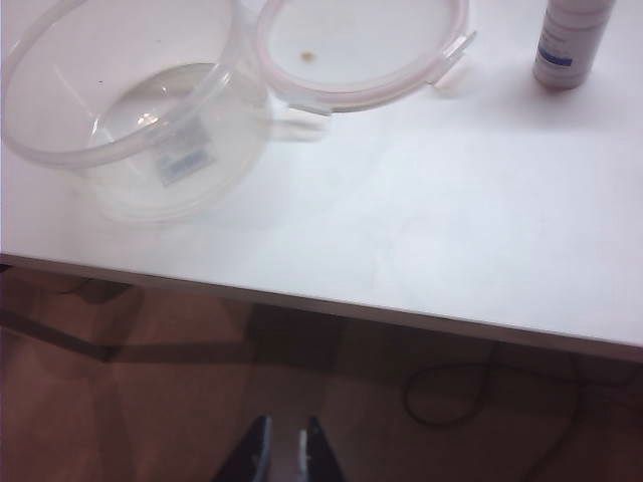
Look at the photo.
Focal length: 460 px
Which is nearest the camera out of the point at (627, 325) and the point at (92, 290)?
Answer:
the point at (627, 325)
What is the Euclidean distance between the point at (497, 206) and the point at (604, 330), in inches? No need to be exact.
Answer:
approximately 3 inches
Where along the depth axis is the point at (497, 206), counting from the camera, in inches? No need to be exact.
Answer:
approximately 10 inches
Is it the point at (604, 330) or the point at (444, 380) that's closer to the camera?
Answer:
the point at (604, 330)
